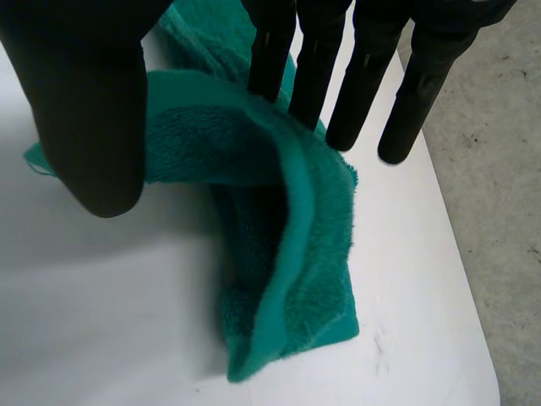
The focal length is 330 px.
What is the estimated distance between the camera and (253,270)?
185mm

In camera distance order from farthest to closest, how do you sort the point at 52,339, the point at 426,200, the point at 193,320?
the point at 426,200, the point at 193,320, the point at 52,339

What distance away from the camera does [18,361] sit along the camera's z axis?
4.66 inches

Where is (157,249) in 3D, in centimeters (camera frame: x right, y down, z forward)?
(-5.5, 2.4, 16.7)

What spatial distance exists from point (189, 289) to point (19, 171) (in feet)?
0.305

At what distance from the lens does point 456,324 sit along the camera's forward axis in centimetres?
47.9

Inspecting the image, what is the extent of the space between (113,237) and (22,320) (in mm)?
46

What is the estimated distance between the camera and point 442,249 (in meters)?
0.524

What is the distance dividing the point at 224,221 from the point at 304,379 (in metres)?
0.119

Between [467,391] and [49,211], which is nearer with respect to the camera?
[49,211]

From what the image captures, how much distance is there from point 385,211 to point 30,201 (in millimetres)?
354

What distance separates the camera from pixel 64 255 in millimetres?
136

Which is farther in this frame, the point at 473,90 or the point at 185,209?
the point at 473,90

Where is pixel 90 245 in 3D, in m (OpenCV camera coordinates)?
(-0.077, 0.020, 0.144)

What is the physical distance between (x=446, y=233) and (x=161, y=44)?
542 millimetres

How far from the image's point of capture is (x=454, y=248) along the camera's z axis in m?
0.576

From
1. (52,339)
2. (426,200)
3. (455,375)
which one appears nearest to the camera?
(52,339)

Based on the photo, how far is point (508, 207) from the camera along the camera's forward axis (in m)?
0.546

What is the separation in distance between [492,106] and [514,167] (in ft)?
0.347

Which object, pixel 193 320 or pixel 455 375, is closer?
pixel 193 320

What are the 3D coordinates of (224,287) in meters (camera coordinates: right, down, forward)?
(-0.024, 0.049, 0.188)

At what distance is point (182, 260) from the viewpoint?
0.175 m

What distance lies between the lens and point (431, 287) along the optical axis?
1.449ft
